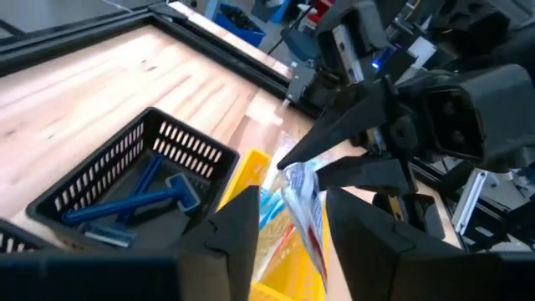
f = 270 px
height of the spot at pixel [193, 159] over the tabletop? 21 millimeters
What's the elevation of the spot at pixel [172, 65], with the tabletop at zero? 0 millimeters
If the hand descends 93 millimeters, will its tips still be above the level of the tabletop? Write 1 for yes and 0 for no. 1
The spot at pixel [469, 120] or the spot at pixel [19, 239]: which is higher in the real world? the spot at pixel [469, 120]
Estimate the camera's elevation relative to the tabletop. 258 millimeters
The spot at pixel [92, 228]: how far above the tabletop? 18 millimeters
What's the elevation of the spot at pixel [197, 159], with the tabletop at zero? 24 millimeters
